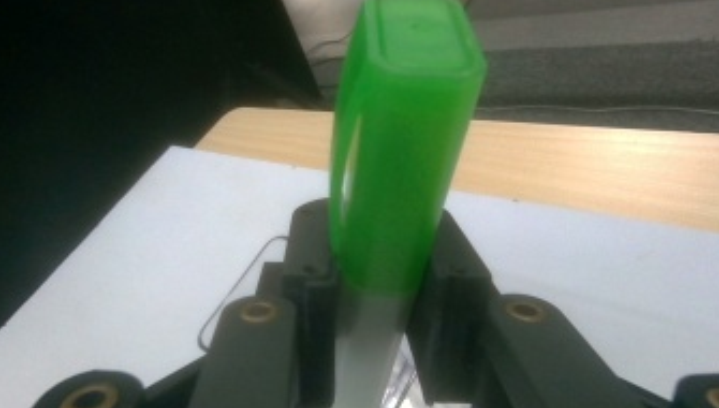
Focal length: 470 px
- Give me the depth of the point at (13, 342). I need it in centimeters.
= 39.0
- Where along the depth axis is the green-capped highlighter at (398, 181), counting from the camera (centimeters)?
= 6.7
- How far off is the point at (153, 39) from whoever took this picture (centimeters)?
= 111.9
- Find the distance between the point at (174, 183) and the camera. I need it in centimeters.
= 47.4
